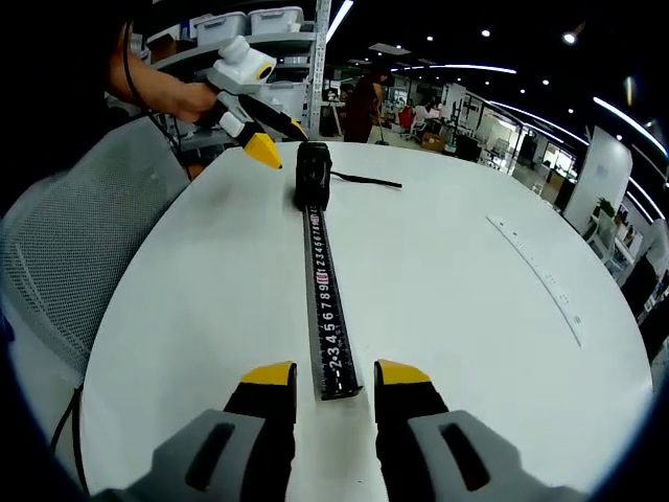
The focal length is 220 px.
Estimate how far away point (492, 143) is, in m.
3.932
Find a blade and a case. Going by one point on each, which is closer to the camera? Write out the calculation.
Blade: pixel (326, 302), depth ≈ 17.2 cm
Case: pixel (313, 174), depth ≈ 26.1 cm
Comparison: 17.2 < 26.1
Closer to the camera: blade
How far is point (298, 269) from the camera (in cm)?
21.0
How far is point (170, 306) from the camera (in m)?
0.158
